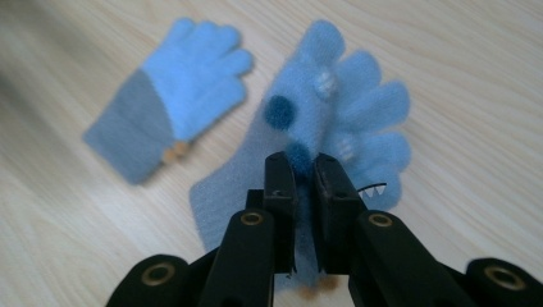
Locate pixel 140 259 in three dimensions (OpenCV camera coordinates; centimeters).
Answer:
(-8.8, 7.1, 18.7)

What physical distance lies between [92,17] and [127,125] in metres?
0.119

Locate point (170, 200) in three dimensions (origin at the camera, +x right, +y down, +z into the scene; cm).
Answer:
(-7.0, 3.3, 19.5)

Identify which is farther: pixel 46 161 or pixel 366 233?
pixel 46 161

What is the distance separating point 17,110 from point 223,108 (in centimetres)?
16.6

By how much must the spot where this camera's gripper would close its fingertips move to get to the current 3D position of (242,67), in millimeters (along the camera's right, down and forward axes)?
(-30, -72, 99)

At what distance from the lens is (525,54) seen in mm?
209

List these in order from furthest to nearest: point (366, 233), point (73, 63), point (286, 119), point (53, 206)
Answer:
point (73, 63) → point (53, 206) → point (286, 119) → point (366, 233)

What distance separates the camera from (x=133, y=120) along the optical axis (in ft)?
0.636

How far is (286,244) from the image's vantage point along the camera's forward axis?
0.230 feet

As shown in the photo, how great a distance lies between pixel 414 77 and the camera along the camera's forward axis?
8.24 inches

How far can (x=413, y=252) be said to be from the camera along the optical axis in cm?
5.6

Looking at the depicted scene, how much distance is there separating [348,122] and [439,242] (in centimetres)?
13.5

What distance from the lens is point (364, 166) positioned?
0.338 ft

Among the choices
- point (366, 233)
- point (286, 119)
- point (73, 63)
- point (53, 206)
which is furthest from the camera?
point (73, 63)

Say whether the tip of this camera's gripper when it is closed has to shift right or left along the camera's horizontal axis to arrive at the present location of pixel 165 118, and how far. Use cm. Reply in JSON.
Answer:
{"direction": "left", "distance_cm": 8.4}

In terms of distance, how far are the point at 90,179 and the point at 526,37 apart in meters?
0.345

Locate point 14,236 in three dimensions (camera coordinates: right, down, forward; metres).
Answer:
(-0.179, 0.058, 0.193)

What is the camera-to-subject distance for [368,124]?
0.336 feet

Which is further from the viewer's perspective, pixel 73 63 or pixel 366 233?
pixel 73 63

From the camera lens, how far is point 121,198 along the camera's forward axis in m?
0.197

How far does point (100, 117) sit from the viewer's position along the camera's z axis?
19.5cm

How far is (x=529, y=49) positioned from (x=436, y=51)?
68mm

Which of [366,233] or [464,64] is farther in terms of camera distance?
[464,64]

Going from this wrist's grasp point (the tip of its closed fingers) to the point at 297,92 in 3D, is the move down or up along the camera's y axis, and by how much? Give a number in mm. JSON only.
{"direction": "up", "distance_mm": 26}

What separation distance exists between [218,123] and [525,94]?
22.6 cm

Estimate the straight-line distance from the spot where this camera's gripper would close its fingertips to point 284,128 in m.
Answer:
0.029
